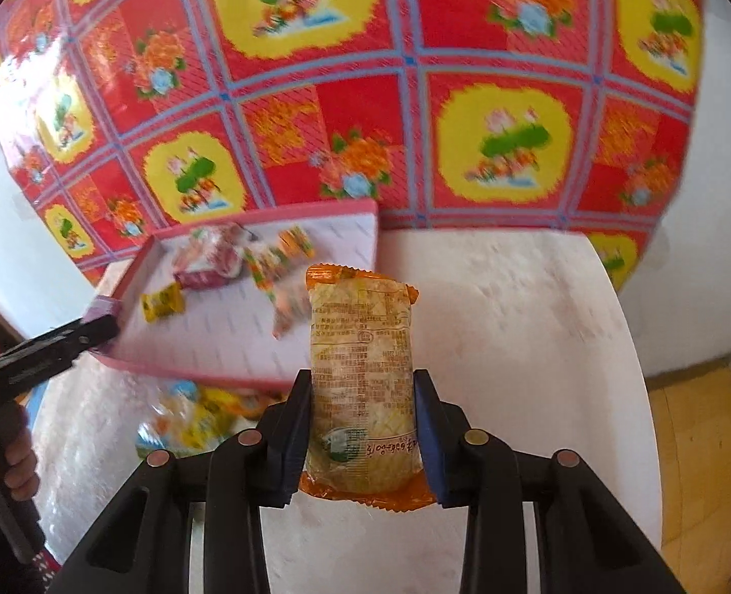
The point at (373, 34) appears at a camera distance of 156mm.
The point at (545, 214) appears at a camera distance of 259mm.
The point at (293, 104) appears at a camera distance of 204mm.
